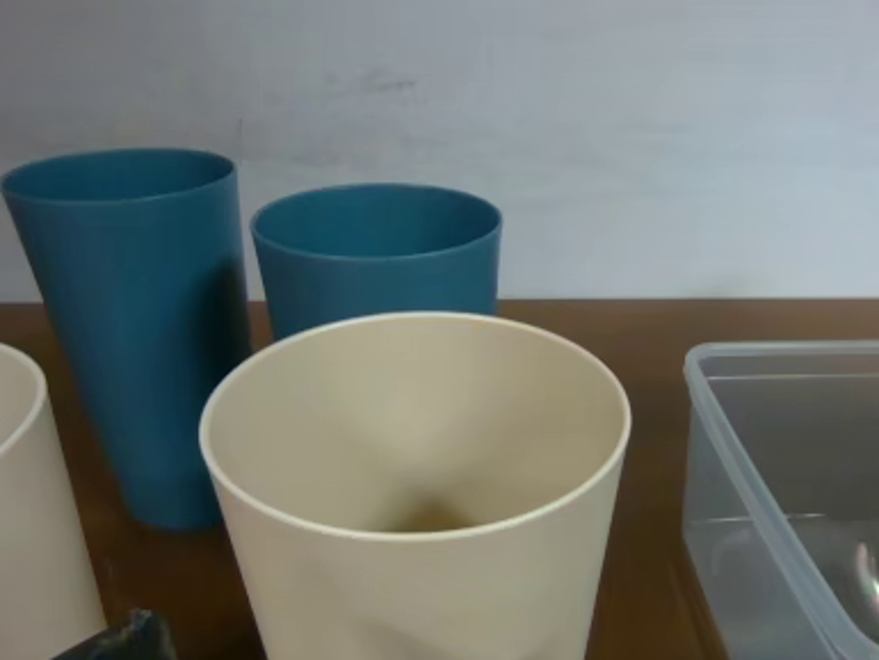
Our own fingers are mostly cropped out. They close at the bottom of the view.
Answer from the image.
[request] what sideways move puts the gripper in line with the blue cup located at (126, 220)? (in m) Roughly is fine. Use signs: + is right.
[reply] -0.16
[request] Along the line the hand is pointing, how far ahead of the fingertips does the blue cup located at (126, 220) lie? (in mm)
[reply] 207
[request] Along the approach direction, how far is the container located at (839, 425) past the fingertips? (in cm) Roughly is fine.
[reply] 25
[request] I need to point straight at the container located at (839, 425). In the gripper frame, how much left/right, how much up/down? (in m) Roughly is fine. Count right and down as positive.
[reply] (0.14, 0.10)
